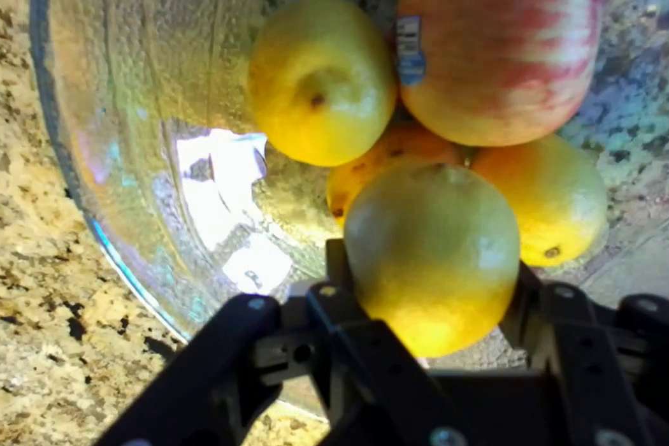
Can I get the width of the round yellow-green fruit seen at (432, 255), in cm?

It's about 4.9 centimetres across.

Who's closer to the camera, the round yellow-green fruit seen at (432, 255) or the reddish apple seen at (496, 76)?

The round yellow-green fruit is the nearer one.

